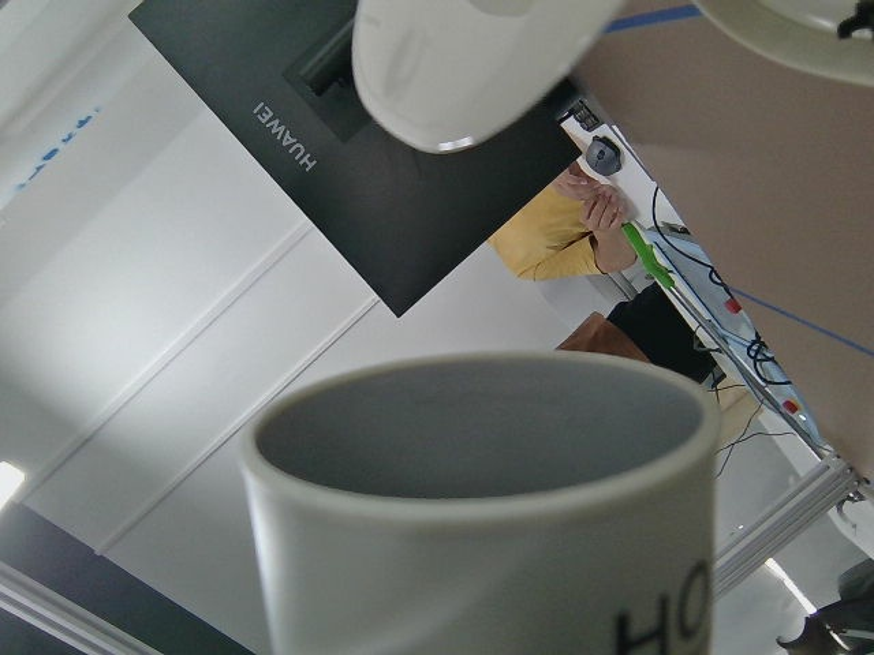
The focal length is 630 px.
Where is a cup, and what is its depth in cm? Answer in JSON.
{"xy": [501, 504], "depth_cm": 8.1}
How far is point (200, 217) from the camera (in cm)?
251.1
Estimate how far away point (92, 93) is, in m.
2.046
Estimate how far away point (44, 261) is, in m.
2.460
